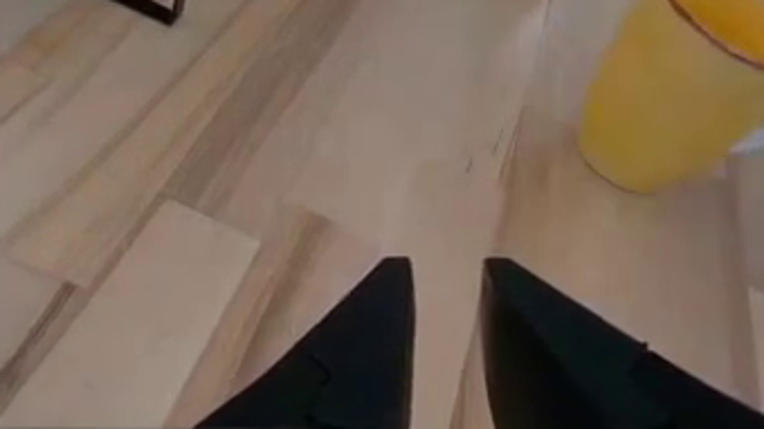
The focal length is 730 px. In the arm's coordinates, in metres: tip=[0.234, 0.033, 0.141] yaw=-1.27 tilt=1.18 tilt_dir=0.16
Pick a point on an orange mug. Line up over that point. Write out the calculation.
Orange mug: pixel (704, 79)
Spot straight below the gripper: below the picture
Error right in the picture ≈ 0.158 m
Error up in the picture ≈ 0.199 m
Picture right, in the arm's axes = (cos(yaw), sin(yaw)) = (cos(-1.27), sin(-1.27)) = (0.296, -0.955)
Picture up, in the arm's axes = (-sin(yaw), cos(yaw)) = (0.955, 0.296)
Move = error right · picture right + error up · picture up = 0.158 · (0.296, -0.955) + 0.199 · (0.955, 0.296) = (0.237, -0.092) m
Goal = tip + move = (0.234, 0.033) + (0.237, -0.092) = (0.471, -0.059) m
Length of the move = √(0.237² + (-0.092)²) = 0.254 m
Lined up to begin with (within 0.02 m)? 0.254 ≥ 0.02, so no
